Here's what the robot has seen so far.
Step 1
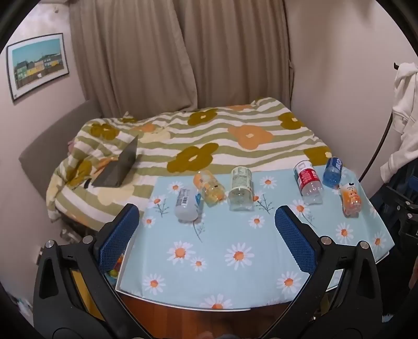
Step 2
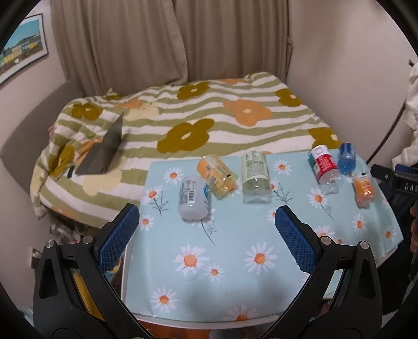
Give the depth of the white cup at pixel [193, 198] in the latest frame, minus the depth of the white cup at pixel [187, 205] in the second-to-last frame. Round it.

-7 centimeters

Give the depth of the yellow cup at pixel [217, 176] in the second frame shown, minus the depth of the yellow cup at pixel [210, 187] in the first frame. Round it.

-7 centimeters

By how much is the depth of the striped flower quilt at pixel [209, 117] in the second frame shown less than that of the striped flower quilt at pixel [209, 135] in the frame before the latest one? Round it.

19 centimeters

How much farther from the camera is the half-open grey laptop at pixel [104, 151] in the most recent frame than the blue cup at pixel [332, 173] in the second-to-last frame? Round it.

25 centimeters

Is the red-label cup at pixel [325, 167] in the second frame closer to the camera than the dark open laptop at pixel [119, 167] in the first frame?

yes

